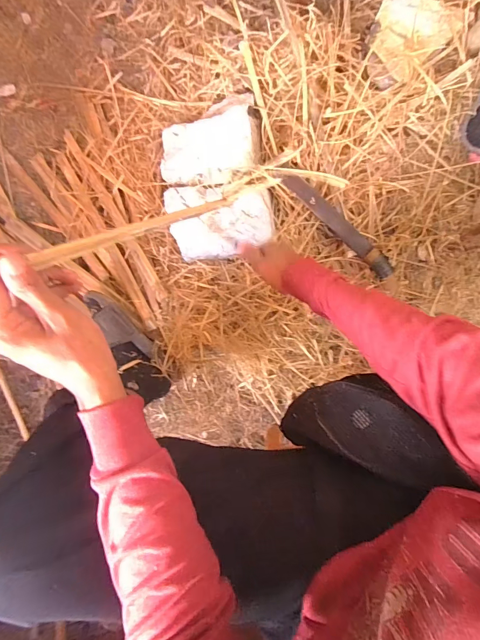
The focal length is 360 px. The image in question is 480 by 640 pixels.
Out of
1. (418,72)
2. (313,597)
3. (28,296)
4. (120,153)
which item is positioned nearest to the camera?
(28,296)

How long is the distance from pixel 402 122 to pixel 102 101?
0.63 meters

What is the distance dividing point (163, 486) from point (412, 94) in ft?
2.34

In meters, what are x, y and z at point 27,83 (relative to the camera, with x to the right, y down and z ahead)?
(-0.502, -0.560, 0.850)

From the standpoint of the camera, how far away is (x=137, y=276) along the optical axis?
771mm

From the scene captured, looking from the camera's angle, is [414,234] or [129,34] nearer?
[414,234]

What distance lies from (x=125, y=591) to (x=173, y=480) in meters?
0.09

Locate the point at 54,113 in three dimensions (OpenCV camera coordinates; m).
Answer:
(-0.431, -0.480, 0.836)

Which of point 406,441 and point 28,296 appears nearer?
point 28,296

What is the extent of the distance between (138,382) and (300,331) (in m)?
0.33

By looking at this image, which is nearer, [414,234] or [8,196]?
[414,234]

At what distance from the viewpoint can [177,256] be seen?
744mm

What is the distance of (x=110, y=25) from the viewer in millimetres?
796

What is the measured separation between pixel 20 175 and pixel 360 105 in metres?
0.77

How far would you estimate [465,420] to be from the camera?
286 mm

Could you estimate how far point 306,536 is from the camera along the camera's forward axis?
455 millimetres

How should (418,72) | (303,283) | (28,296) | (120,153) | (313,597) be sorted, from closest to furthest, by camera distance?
(28,296) < (313,597) < (303,283) < (418,72) < (120,153)

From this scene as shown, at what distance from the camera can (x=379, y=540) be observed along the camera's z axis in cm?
34.8

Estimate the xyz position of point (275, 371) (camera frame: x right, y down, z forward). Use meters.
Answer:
(0.071, 0.103, 0.715)

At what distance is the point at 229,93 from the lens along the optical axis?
0.70 m

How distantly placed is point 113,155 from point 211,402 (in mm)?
575

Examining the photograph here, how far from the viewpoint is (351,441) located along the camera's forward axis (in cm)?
41.4

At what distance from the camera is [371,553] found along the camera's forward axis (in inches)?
13.59
